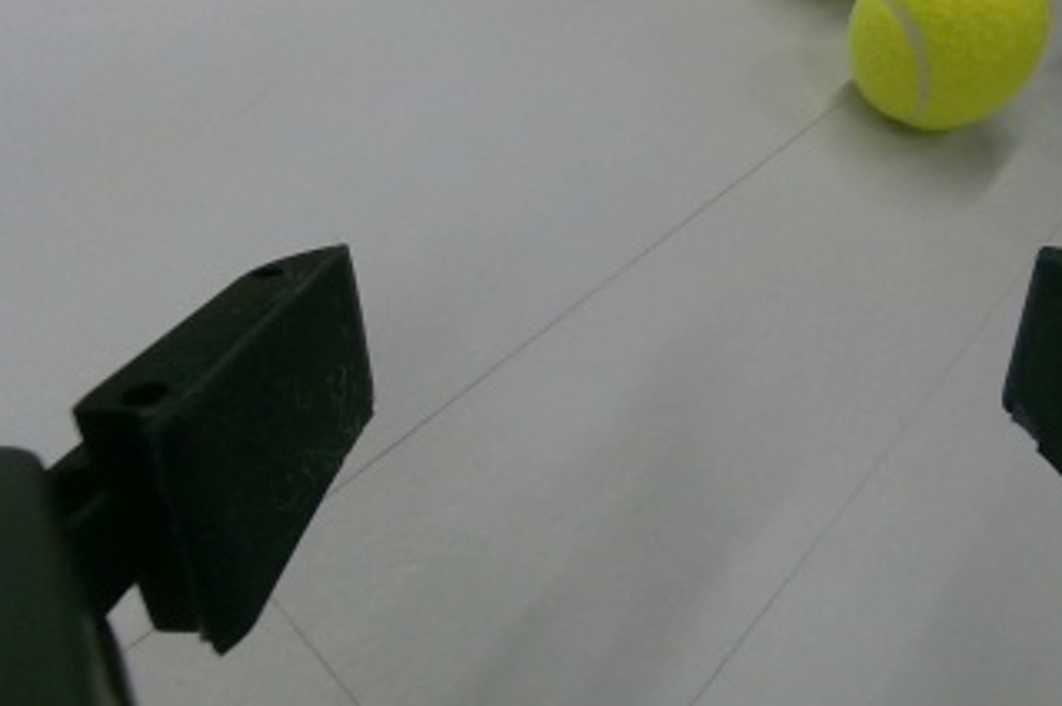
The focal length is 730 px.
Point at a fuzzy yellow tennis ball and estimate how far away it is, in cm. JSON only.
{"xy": [950, 24], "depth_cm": 23.1}
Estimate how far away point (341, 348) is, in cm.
8.9
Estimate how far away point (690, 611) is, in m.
0.163
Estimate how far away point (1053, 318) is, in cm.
8.7
